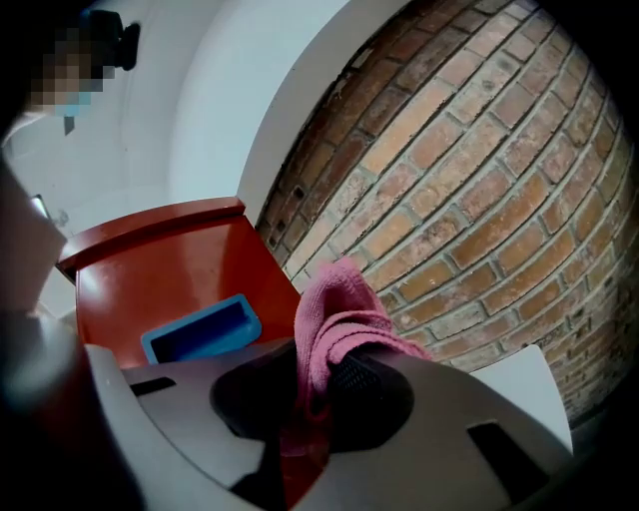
The distance separating the red metal fire extinguisher box at (x=199, y=268) and the surface at (x=372, y=167) is roughly 31.5 cm.
Taking depth into account, the surface at (x=231, y=253) and the surface at (x=317, y=367) are 12.0 cm apart.
The Euclidean distance from the surface at (x=286, y=311) to the surface at (x=298, y=346) measures 4.3 cm.
The red metal fire extinguisher box at (x=199, y=268) appears at a camera distance of 10.7 cm.
